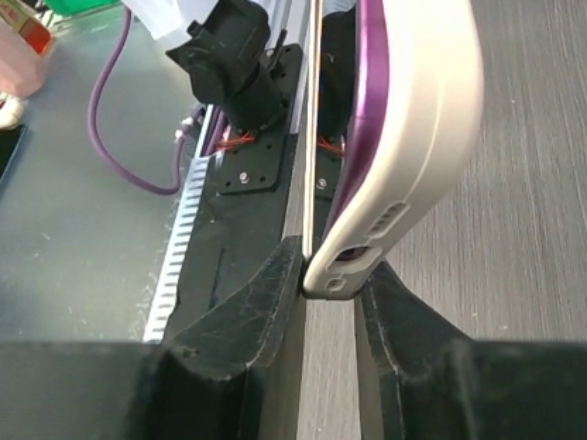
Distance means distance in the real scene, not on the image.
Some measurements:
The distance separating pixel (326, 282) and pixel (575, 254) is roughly 0.349 m.
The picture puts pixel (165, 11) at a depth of 0.459 m.
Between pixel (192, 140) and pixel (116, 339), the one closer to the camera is pixel (116, 339).
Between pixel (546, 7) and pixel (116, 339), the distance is 0.530 m.
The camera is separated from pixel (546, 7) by 0.518 m.
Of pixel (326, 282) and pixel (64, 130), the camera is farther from pixel (64, 130).
